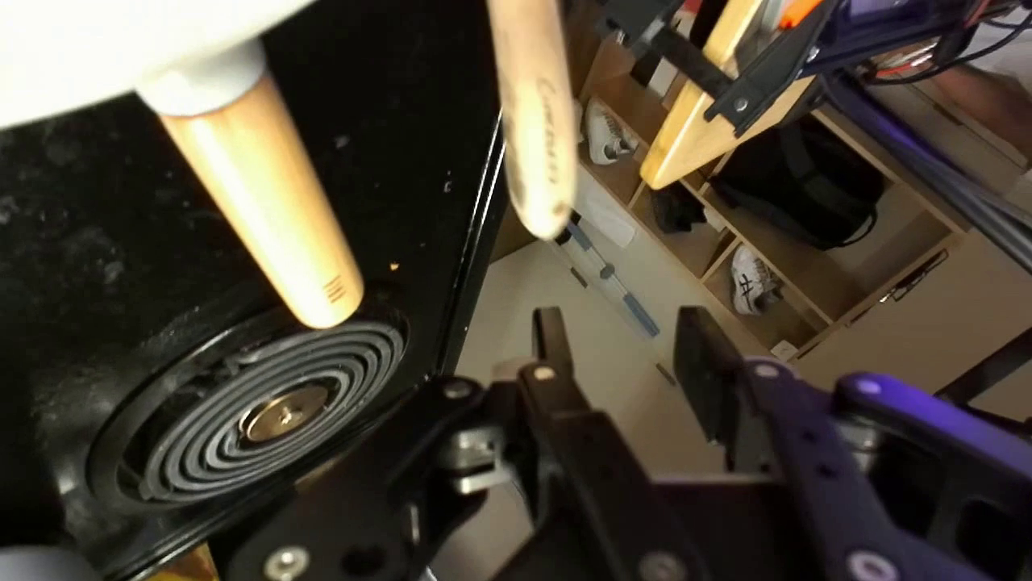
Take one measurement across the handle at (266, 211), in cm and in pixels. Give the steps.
Physical span ≈ 3.1 cm
Endpoints: (233, 227), (321, 186)
Apparent span = sqrt((321 - 233)^2 + (227 - 186)^2) = 97 px
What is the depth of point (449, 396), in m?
0.117
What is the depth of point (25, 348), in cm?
24.4
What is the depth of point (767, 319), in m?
2.769
